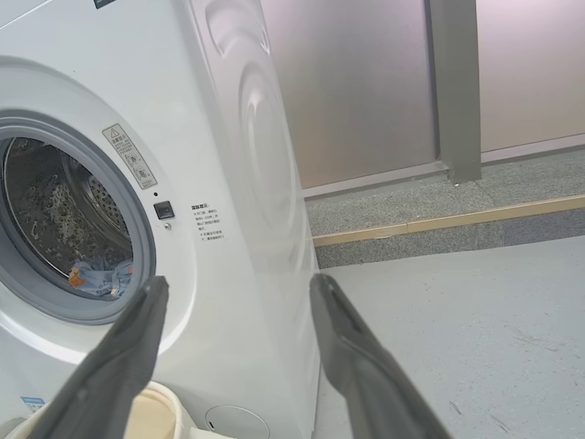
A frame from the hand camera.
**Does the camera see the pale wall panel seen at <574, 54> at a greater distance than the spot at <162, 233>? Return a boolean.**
True

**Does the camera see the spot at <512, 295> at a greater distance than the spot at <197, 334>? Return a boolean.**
True

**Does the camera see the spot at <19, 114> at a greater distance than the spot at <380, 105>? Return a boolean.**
False

